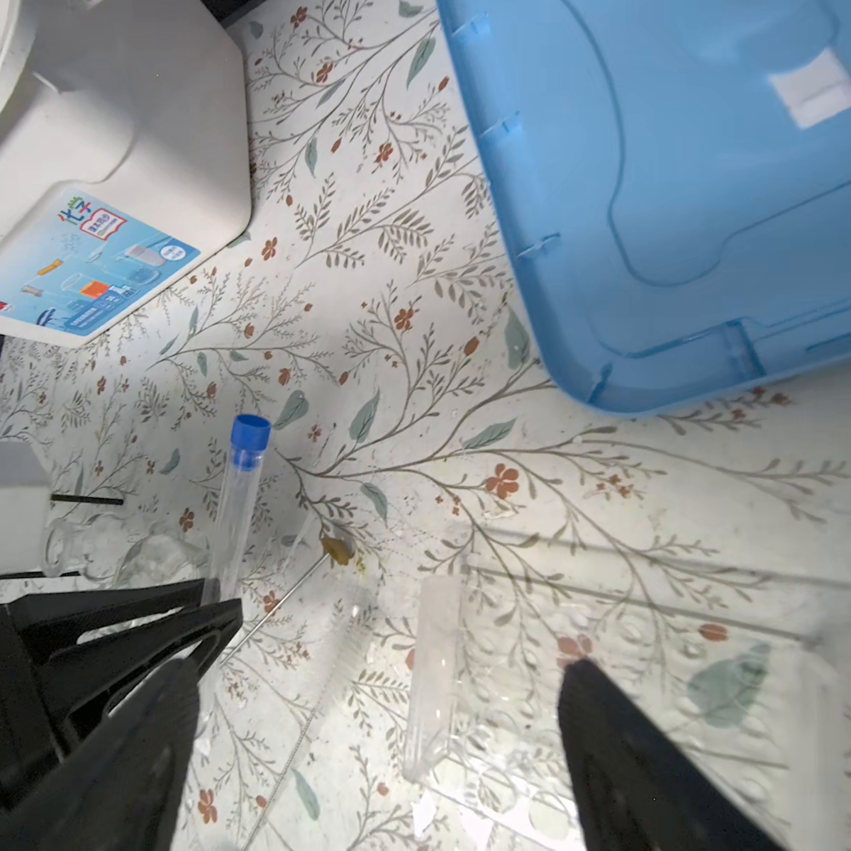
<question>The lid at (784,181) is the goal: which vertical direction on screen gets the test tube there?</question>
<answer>up</answer>
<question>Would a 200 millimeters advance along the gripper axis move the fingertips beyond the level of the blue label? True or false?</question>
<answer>False</answer>
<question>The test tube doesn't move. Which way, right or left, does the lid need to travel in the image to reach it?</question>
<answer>left</answer>
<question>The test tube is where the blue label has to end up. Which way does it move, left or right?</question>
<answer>right</answer>
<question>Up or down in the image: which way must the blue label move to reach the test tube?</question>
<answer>down</answer>
